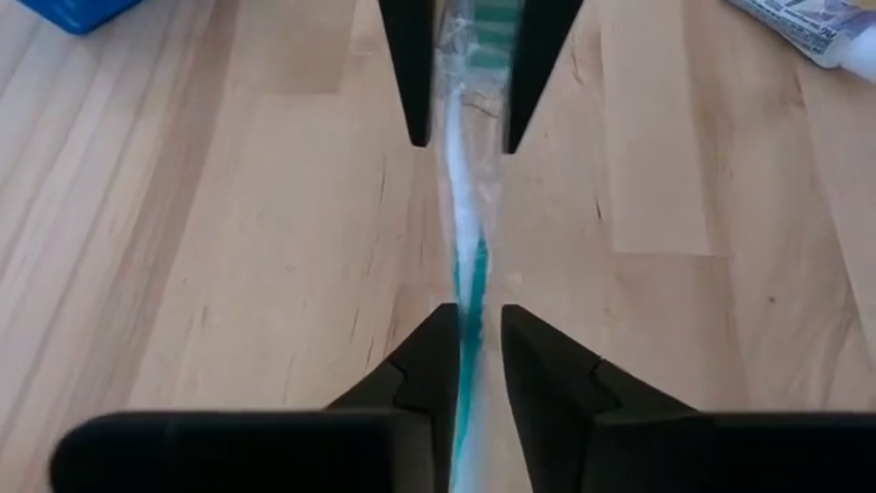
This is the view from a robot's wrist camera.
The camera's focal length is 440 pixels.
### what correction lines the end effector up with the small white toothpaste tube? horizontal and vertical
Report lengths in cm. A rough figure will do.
Right by 17 cm, then up by 8 cm

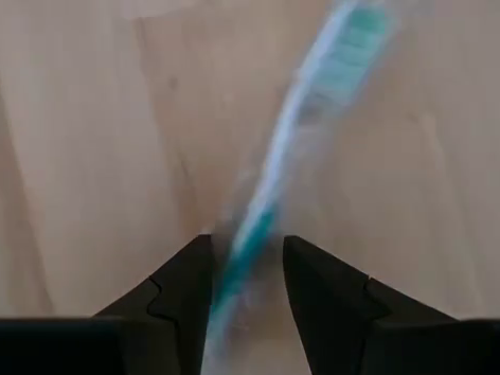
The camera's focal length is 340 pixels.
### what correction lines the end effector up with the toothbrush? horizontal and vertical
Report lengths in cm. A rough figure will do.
Right by 4 cm, then up by 7 cm

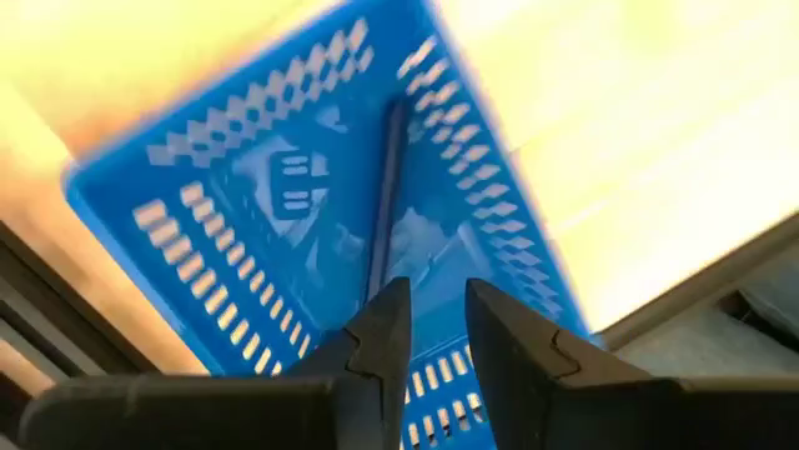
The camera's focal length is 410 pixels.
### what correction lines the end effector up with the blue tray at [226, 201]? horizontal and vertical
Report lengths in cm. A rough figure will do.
Left by 9 cm, then up by 1 cm

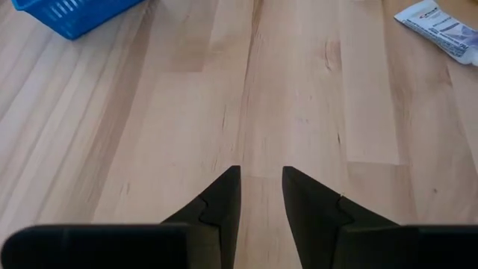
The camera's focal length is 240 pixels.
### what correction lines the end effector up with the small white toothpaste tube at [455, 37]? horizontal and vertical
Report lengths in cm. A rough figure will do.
Right by 18 cm, then up by 7 cm

